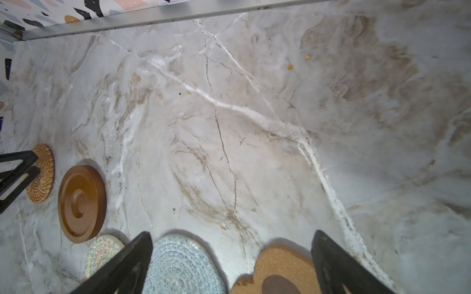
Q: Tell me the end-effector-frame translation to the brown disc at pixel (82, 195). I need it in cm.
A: The gripper should go 23.2 cm to the left, 9.4 cm down and 13.9 cm forward.
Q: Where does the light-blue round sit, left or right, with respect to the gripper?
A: Left for the light-blue round.
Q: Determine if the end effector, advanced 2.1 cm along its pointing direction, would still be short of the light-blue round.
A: yes
